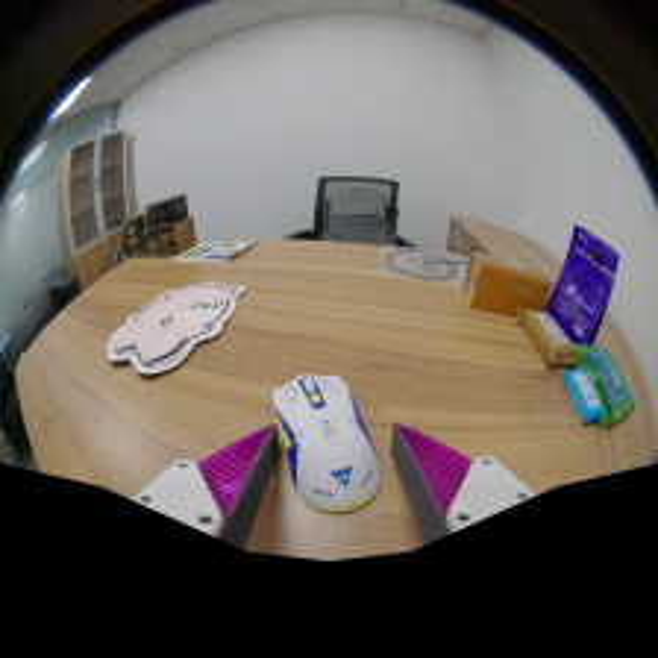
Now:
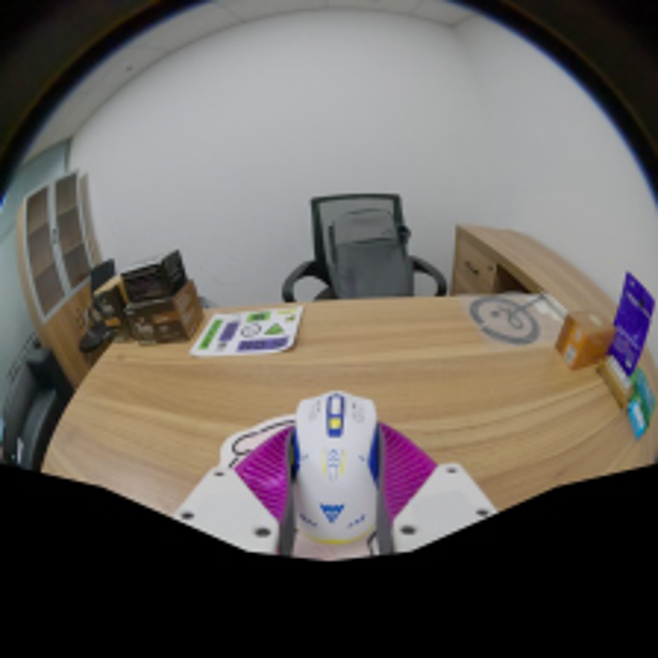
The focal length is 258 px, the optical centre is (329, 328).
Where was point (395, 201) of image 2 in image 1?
[393, 186]
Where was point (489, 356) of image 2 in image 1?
[373, 277]
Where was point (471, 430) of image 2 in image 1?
[310, 307]
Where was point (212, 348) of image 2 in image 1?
[190, 258]
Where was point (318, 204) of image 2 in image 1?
[325, 182]
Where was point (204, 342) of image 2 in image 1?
[186, 255]
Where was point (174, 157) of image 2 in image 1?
[214, 130]
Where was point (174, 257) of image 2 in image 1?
[181, 198]
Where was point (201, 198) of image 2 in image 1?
[232, 168]
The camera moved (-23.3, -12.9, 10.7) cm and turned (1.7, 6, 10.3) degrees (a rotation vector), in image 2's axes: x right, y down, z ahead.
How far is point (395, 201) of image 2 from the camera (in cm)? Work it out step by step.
Same point in image 1: (393, 186)
Lens distortion: too large to triangulate
Estimated depth ≈ 106.9 cm
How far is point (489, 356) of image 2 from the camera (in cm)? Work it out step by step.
Same point in image 1: (373, 277)
Lens distortion: too large to triangulate
Estimated depth ≈ 34.4 cm
